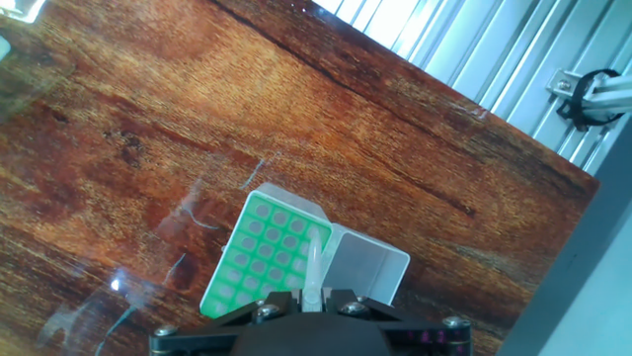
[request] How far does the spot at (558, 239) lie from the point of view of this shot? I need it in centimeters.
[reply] 57.2 cm
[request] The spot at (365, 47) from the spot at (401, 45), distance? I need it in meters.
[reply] 0.044 m
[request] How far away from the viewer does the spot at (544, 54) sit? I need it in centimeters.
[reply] 55.4 cm
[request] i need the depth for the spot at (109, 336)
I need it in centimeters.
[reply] 55.4 cm
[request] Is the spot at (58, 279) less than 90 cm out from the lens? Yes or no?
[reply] yes
